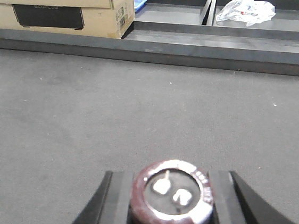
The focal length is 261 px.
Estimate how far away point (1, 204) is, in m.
0.484
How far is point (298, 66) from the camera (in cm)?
81.6
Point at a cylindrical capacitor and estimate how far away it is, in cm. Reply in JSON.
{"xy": [173, 199], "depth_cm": 8.8}
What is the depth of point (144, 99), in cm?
74.0
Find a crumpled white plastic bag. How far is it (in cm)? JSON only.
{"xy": [247, 11], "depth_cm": 142.7}
